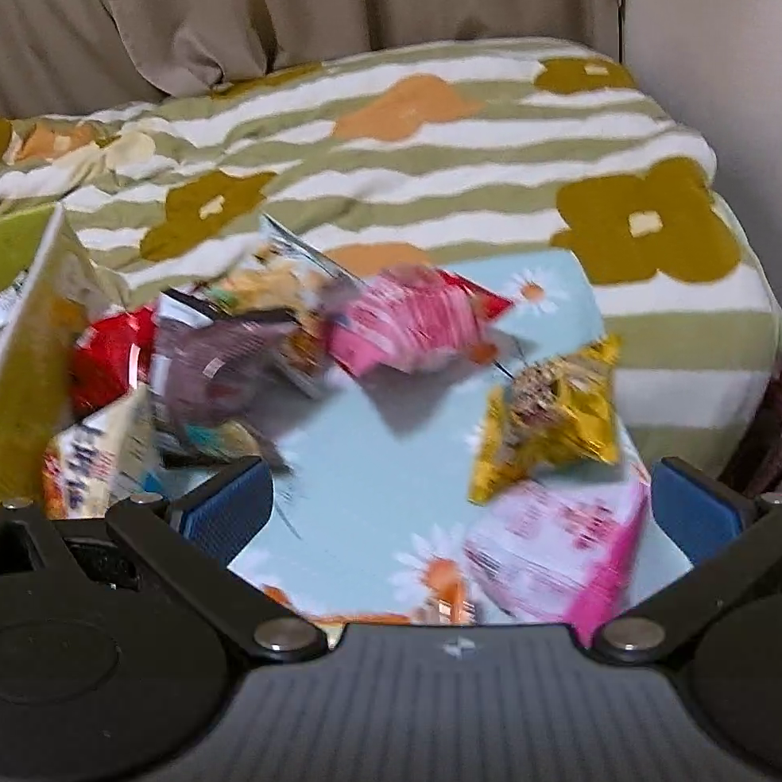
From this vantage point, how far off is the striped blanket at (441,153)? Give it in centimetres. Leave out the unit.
97.4
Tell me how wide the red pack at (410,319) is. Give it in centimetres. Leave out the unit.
7.1
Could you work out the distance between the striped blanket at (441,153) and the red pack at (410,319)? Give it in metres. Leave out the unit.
0.660
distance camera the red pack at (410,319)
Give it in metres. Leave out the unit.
0.379
